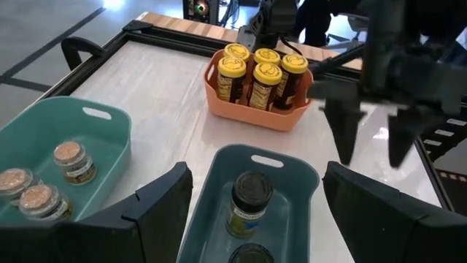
Sliding the dark spice jar at x=252, y=188 over to the yellow lid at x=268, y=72 would move it in the image in this vertical direction: up.
the on-screen vertical direction for getting the dark spice jar at x=252, y=188 to the yellow-lidded spice jar at x=294, y=63 is up
Compared with the yellow lid, the dark spice jar at x=252, y=188 is, in distance from the camera, closer.
